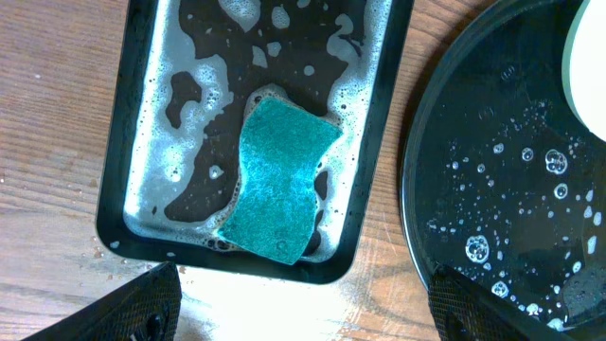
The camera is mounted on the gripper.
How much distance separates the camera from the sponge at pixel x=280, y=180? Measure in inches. roughly 9.1 in
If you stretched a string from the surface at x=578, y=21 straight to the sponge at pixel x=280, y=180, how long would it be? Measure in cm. roughly 29.2 cm
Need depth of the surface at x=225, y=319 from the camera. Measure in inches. roughly 10.7 in
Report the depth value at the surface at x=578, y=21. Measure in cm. roughly 26.5 cm
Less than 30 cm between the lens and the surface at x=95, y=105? yep
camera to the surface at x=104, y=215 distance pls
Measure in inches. roughly 8.8 in
